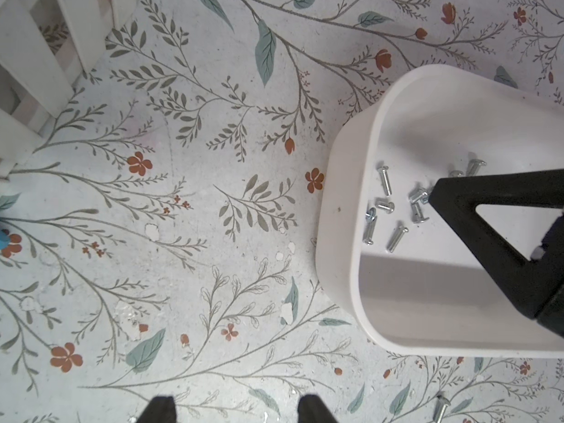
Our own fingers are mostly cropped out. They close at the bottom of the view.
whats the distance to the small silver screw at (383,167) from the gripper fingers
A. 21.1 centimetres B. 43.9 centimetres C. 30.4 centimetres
A.
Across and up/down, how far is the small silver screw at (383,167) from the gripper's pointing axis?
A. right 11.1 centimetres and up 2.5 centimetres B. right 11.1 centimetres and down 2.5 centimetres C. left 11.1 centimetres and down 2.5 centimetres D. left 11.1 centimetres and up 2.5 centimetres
A.
